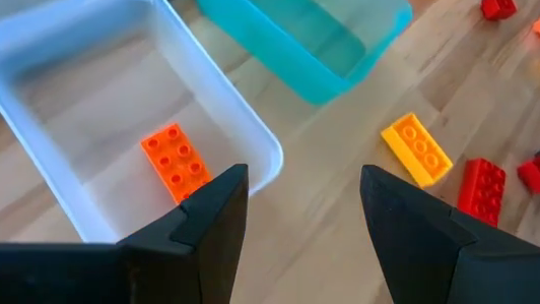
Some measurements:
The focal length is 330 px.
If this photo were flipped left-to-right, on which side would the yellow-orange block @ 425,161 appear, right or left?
Left.

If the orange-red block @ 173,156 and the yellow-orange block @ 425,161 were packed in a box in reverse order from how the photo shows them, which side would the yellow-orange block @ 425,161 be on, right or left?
Left.

